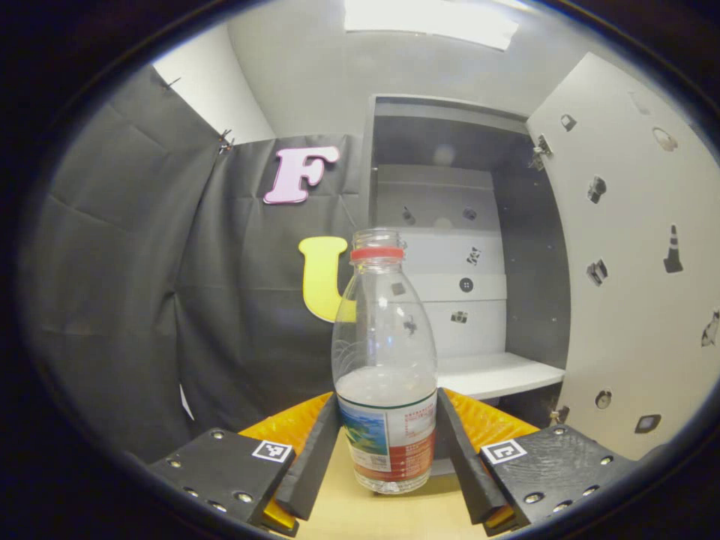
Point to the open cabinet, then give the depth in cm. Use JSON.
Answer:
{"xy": [468, 247], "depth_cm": 63.5}

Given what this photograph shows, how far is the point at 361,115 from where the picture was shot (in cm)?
191.4

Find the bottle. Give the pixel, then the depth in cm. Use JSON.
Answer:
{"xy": [384, 359], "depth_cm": 11.0}

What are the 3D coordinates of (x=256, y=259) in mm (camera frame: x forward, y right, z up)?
(817, -380, 45)

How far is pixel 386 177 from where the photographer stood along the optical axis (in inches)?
28.08

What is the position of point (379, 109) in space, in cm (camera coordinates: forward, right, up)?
(41.2, 2.8, 39.9)

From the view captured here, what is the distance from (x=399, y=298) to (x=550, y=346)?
470 mm

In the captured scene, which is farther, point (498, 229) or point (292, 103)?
point (292, 103)

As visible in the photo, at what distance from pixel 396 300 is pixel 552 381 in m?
0.427

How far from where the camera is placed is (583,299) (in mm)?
272

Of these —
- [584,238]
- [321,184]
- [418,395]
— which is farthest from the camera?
[321,184]

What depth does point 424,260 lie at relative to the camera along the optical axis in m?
0.639

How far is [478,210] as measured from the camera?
65.8 cm

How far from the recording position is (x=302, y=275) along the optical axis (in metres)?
0.798

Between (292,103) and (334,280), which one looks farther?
(292,103)

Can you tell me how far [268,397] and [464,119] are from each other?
114.4 centimetres

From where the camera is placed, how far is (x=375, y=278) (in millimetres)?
125

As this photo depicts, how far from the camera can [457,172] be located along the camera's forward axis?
0.696 m

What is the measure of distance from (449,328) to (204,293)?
2.803 feet
